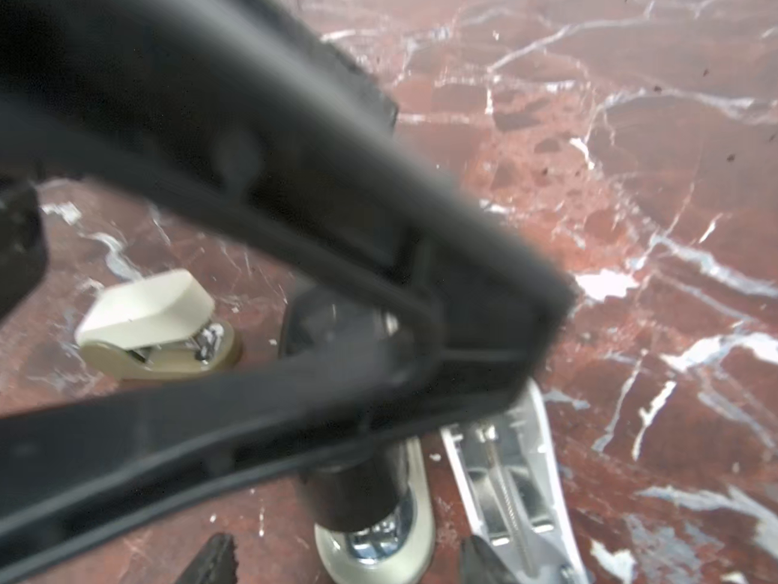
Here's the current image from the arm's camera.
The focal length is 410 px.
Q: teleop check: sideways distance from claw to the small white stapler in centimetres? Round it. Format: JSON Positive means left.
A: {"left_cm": 7}
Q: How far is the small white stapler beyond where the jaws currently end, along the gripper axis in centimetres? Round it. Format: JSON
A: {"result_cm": 8}
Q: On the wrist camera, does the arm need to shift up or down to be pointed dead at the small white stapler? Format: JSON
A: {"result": "up"}
